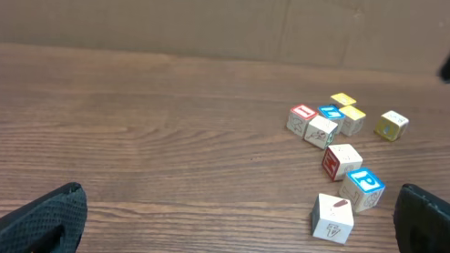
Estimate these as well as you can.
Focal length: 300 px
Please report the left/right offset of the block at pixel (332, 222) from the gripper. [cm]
right 8.7 centimeters
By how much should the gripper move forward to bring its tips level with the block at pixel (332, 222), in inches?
4.6 inches
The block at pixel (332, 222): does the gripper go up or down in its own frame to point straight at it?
down
